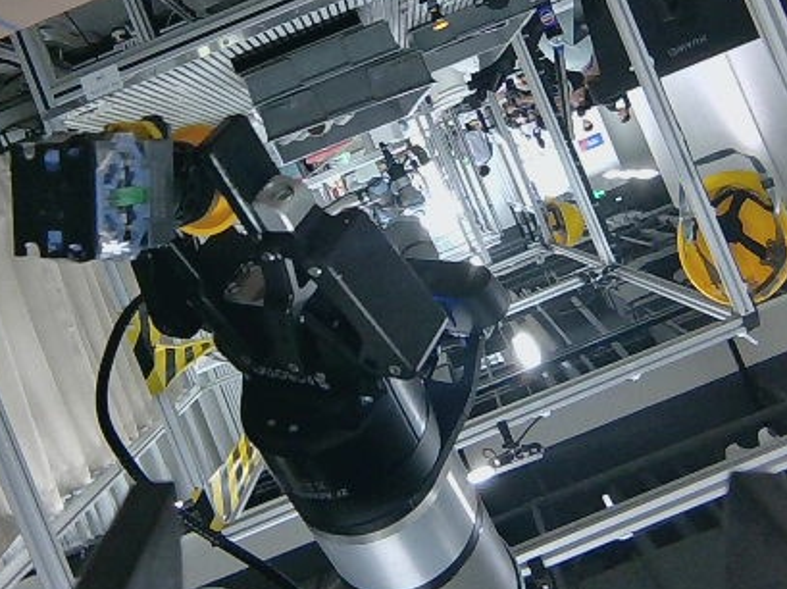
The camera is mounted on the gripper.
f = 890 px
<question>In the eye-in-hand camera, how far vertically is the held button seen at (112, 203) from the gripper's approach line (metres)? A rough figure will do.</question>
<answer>Up 0.03 m</answer>
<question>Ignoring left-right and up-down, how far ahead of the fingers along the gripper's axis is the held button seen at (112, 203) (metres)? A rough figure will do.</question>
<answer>0.17 m</answer>
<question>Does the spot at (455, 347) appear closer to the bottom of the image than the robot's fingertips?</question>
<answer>No</answer>
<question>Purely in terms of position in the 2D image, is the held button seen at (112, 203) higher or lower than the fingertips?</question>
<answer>Higher</answer>
